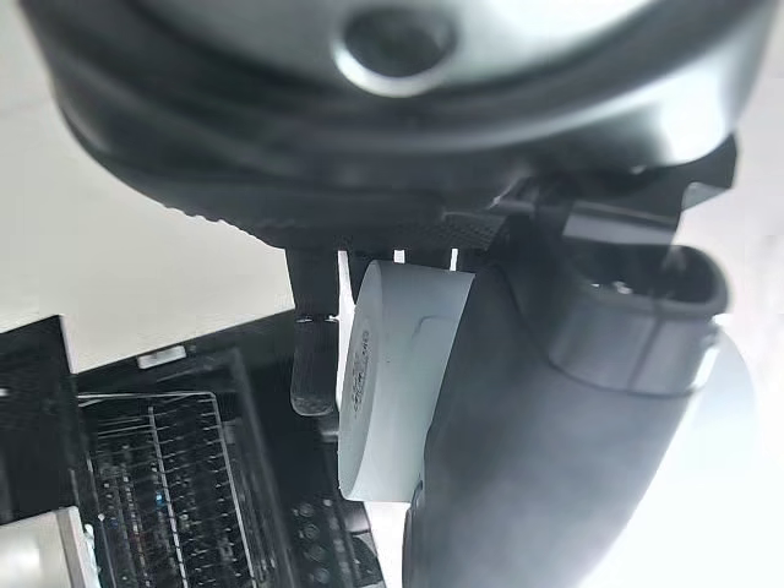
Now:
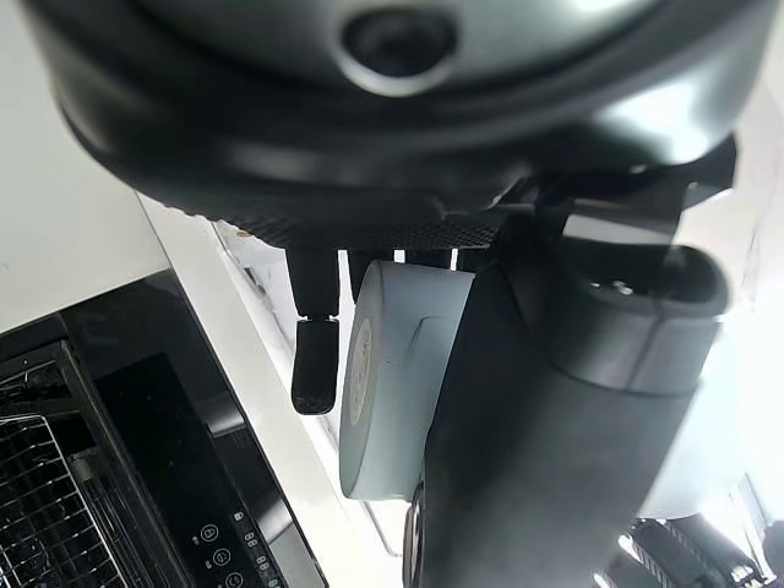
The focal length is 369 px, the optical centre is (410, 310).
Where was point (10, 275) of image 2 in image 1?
[209, 294]
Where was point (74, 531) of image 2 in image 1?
[218, 482]
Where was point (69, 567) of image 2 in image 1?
[209, 508]
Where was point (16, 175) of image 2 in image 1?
[221, 226]
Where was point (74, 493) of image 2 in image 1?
[221, 454]
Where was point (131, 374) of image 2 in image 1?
[272, 376]
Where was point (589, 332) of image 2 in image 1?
on the gripper
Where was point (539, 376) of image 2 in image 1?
on the gripper
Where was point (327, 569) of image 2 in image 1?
[386, 566]
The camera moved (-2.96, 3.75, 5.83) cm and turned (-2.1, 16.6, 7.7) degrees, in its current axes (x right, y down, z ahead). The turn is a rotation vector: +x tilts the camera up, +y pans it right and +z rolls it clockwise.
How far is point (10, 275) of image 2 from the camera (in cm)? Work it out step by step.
Match in image 1: (209, 294)
Lens distortion: small
Corrected for the turn = (209, 294) rotated by (2.1, -16.6, -7.7) degrees = (37, 317)
Parallax in y = 317 - 275 = 42 px
Pixels from centre = 317 - 310 = 7 px
Depth = (focal length * move down - pixels from centre * move ahead) / parallax = (369 * 3.75 - 7 * 5.83) / 42 = (1383.75 - 40.81) / 42 = 1342.94 / 42 = 32.0 cm
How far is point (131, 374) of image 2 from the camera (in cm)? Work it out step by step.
Match in image 1: (272, 376)
Lens distortion: small
Corrected for the turn = (272, 376) rotated by (2.1, -16.6, -7.7) degrees = (145, 401)
Parallax in y = 401 - 374 = 27 px
Pixels from centre = 401 - 310 = 91 px
Depth = (focal length * move down - pixels from centre * move ahead) / parallax = (369 * 3.75 - 91 * 5.83) / 27 = (1383.75 - 530.53) / 27 = 853.22 / 27 = 31.6 cm
